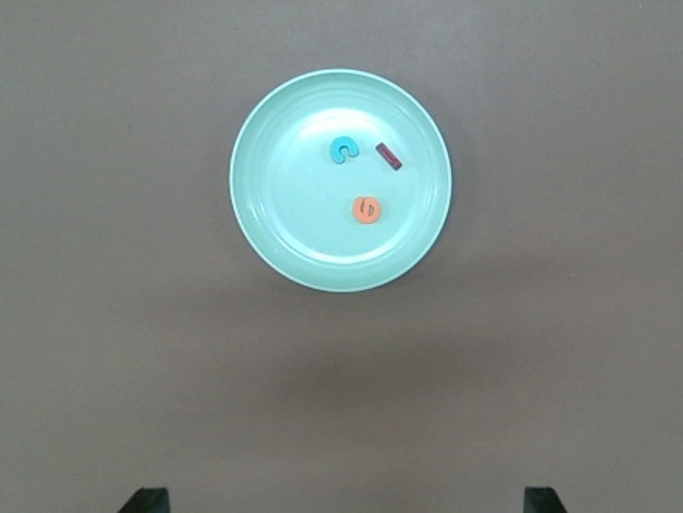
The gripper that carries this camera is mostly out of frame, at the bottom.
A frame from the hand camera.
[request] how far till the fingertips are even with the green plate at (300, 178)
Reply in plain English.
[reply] Around 39.5 centimetres forward.
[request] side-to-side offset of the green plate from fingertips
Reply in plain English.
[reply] 6.9 centimetres left.
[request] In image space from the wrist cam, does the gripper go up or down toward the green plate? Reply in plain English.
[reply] In the picture, up.
